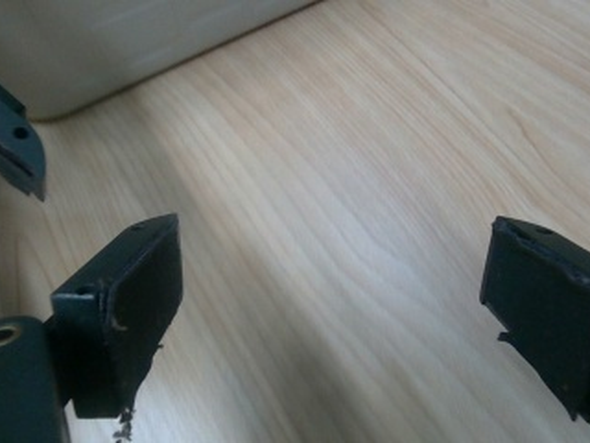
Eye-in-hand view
how much behind the surface at (x=200, y=250) is the surface at (x=107, y=96)
In mm, please. Use a full sentence.

The extra depth of the surface at (x=107, y=96) over the surface at (x=200, y=250) is 49 millimeters.

How far are the surface at (x=413, y=119) and the surface at (x=419, y=255) from each other? In mm, please. Use a full sentence.

Between the surface at (x=413, y=119) and the surface at (x=419, y=255), the distance is 74 millimeters.

When you look at this photo, can you tell me which of the two, the surface at (x=461, y=54) or the surface at (x=419, y=255), is positioned farther away from the camera that took it? Use a full sentence.

Between the surface at (x=461, y=54) and the surface at (x=419, y=255), the one lying at greater depth is the surface at (x=461, y=54).

Given the surface at (x=150, y=106) and the surface at (x=377, y=165), return the one closer to the camera. Use a full sentence.

From the camera's viewpoint, the closer of the surface at (x=150, y=106) and the surface at (x=377, y=165) is the surface at (x=377, y=165).

Is the surface at (x=413, y=119) in excess of 85 millimeters from the lens? Yes or no?

Yes

Give the 3D distance separating the surface at (x=200, y=250) and the surface at (x=377, y=165). In mm, please. Use a full sentence.

Taking depth into account, the surface at (x=200, y=250) and the surface at (x=377, y=165) are 87 millimeters apart.

